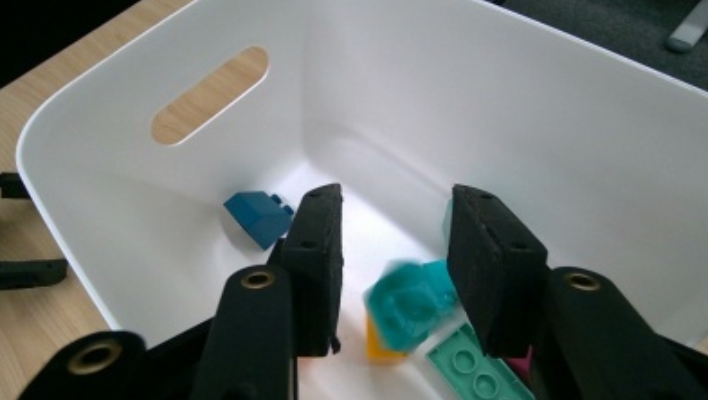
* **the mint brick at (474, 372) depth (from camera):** 0.209 m
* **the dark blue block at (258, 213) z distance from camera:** 0.260 m
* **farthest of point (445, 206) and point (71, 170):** point (445, 206)
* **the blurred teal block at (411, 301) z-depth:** 0.206 m
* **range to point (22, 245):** 0.323 m
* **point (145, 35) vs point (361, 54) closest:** point (145, 35)
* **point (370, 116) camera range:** 0.287 m
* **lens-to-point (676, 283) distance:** 0.167 m
